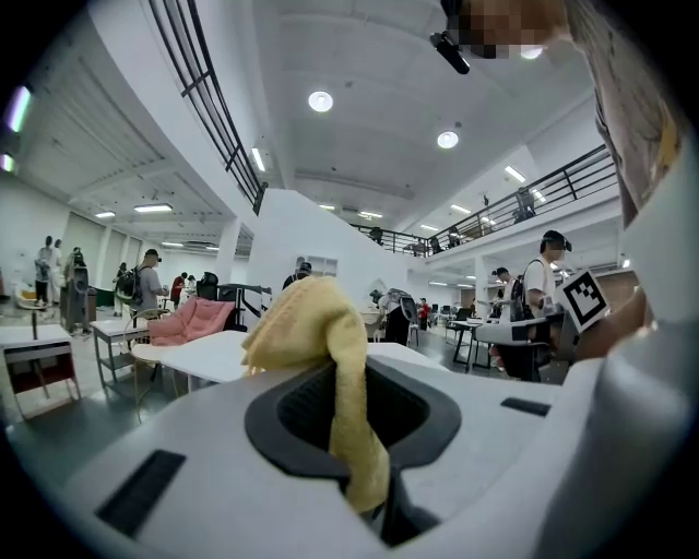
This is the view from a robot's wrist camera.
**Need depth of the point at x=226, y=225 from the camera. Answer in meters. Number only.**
2.684

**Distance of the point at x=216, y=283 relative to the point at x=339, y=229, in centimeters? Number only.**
285.7

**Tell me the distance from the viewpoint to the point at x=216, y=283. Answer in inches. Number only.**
78.5

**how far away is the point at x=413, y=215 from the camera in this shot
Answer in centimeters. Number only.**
790.9

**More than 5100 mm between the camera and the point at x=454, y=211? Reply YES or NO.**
YES

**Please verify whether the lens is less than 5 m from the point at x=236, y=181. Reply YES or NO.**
YES

